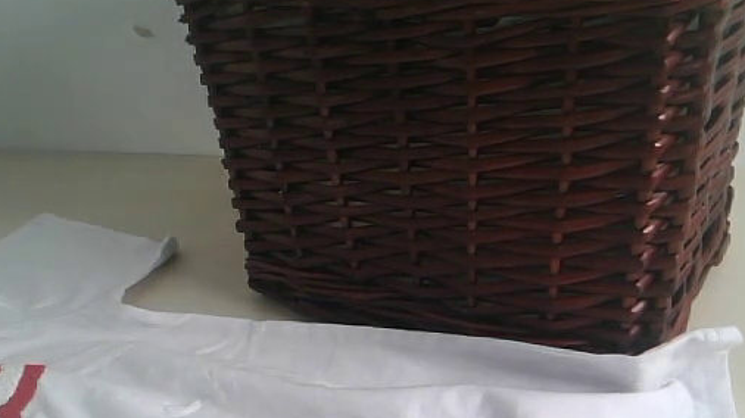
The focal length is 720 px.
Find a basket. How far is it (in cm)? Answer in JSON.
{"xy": [467, 155], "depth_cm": 34.6}
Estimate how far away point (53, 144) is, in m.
0.829
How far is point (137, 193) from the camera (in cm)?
67.7
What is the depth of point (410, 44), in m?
0.329
